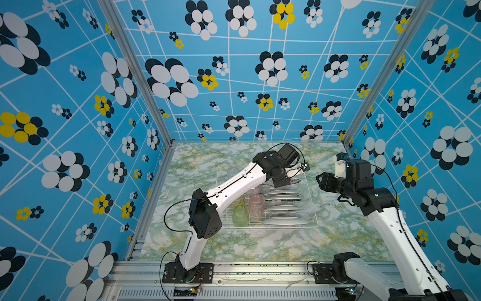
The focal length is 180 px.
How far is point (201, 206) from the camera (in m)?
0.543
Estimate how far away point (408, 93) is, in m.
0.789
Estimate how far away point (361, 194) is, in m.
0.511
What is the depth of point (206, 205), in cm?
55.7
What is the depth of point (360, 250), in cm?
80.5
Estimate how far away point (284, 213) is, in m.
0.906
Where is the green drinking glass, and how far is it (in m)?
(240, 220), 0.795 m
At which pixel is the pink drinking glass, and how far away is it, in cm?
(254, 207), 82.2 cm
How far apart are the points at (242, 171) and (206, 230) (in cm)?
18.9
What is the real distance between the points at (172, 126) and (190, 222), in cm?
80.1
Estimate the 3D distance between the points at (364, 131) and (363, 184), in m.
0.678
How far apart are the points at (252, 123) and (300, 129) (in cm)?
31.6
